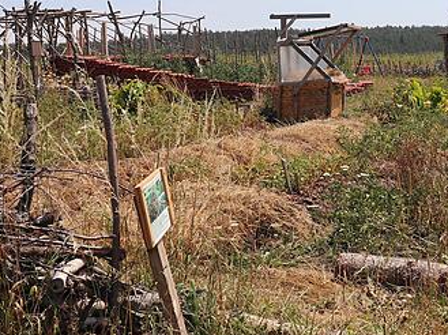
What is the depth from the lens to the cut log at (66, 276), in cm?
348.6
